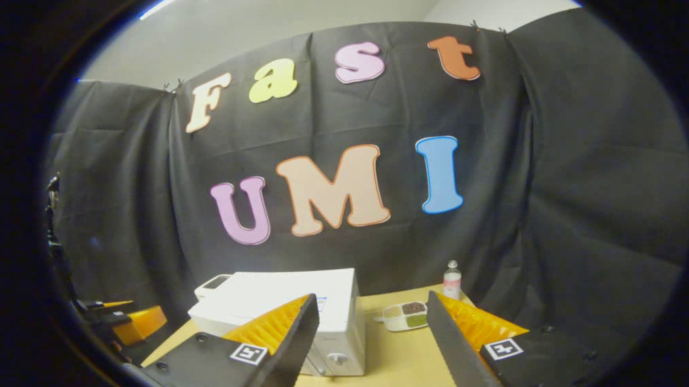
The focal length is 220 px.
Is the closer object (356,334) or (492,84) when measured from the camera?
(356,334)

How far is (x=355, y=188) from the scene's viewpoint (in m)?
0.756

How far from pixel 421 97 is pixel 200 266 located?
132.7cm

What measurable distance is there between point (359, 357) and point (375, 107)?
0.867 m

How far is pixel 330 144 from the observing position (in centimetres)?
75.7

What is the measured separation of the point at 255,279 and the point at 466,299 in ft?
2.339

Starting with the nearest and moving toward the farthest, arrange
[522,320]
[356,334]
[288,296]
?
[356,334], [288,296], [522,320]

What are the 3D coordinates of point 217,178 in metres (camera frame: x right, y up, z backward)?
(-0.553, 0.082, -0.831)

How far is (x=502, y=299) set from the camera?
698 mm

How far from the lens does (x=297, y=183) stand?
776 millimetres

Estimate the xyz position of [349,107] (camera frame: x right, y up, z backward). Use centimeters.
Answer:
(1.1, 35.9, -74.6)

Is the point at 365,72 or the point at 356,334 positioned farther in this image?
the point at 365,72

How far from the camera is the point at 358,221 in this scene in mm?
768

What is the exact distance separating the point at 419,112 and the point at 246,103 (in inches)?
27.42

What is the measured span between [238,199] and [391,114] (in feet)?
2.290

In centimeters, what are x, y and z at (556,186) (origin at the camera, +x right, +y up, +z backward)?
(76.0, 4.7, -51.1)

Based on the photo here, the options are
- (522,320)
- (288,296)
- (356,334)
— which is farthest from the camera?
(522,320)

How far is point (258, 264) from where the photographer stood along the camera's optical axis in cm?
83.8

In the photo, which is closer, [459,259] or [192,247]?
[459,259]

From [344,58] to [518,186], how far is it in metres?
0.918

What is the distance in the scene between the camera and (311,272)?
0.589m

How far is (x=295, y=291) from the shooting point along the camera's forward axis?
488 mm

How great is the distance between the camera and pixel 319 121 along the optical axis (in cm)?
76.0
